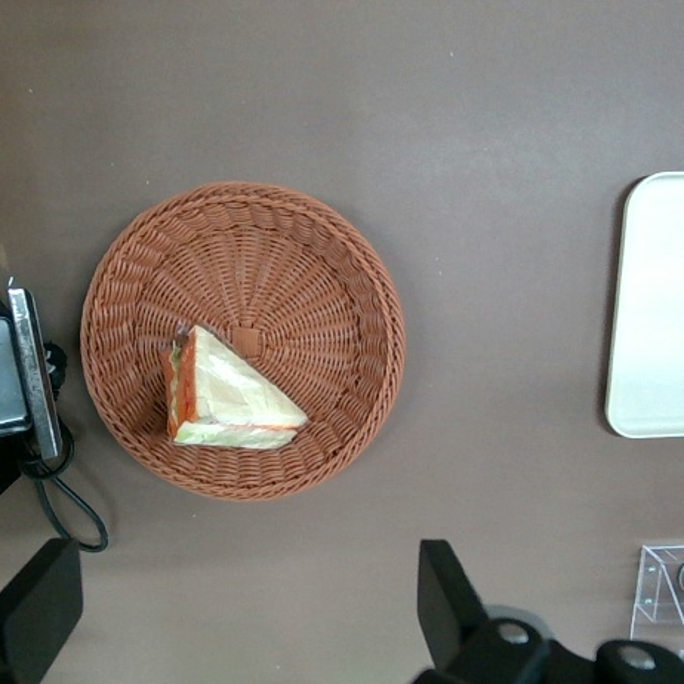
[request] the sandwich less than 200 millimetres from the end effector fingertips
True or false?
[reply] False.
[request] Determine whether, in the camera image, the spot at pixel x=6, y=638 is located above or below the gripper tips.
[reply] Below.
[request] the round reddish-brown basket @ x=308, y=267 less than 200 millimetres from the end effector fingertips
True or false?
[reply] False.
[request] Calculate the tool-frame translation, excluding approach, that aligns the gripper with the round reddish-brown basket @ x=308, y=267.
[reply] Right by 25 millimetres and up by 78 millimetres.
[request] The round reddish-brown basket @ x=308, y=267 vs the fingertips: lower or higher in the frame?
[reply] Higher.
